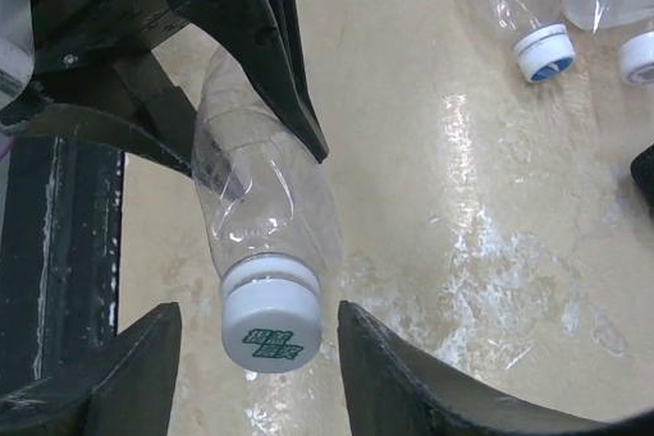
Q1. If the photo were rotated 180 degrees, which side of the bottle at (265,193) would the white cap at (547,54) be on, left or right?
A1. left

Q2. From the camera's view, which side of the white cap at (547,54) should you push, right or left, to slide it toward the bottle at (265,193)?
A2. right

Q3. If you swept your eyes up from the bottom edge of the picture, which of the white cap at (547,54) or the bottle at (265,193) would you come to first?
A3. the bottle

